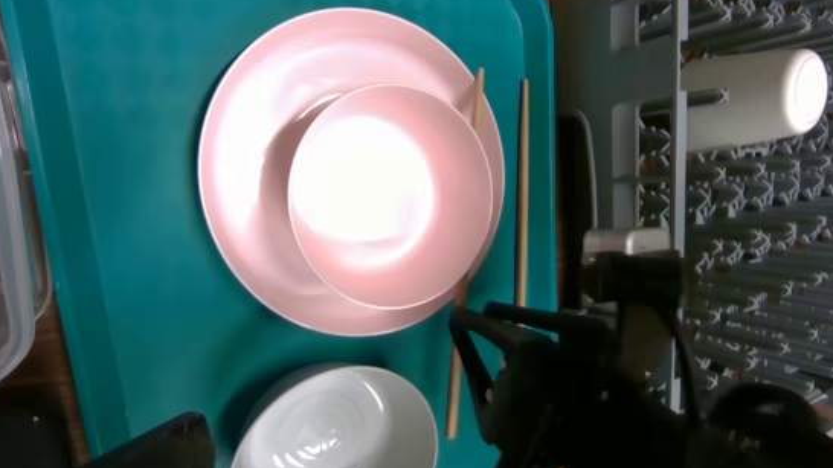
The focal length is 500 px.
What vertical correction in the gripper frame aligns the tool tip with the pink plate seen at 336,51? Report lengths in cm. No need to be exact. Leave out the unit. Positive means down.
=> -6
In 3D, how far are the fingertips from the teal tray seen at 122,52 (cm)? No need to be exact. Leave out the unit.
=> 25
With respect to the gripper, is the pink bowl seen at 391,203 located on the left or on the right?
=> left
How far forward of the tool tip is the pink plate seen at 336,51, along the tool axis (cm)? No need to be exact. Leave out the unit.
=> 23
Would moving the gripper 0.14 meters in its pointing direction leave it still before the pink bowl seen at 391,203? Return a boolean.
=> True
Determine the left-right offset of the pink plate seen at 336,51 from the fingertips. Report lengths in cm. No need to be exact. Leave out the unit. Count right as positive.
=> -7
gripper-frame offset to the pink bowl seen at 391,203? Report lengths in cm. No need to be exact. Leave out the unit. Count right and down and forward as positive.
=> [-4, 3, 23]
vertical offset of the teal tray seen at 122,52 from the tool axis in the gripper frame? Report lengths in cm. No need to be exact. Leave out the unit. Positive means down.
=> -6
